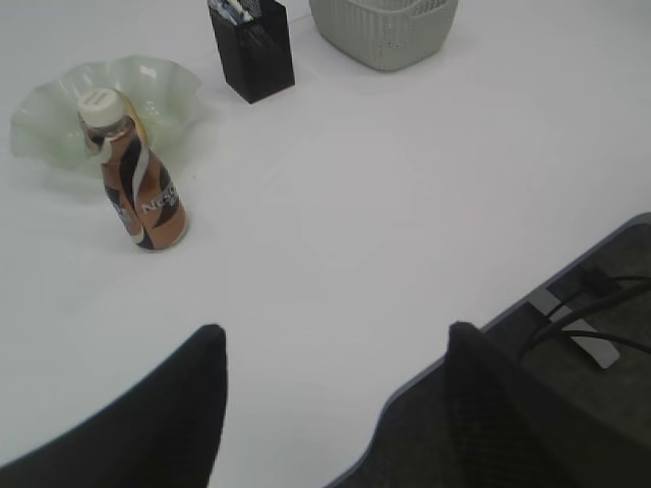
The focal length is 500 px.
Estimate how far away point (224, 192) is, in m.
0.556
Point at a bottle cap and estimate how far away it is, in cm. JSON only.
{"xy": [100, 107], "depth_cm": 39.2}
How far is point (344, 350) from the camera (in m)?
0.424
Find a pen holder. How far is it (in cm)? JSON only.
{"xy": [254, 48], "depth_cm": 61.5}
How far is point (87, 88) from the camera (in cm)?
64.5
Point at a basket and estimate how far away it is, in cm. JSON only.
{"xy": [388, 35], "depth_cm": 63.9}
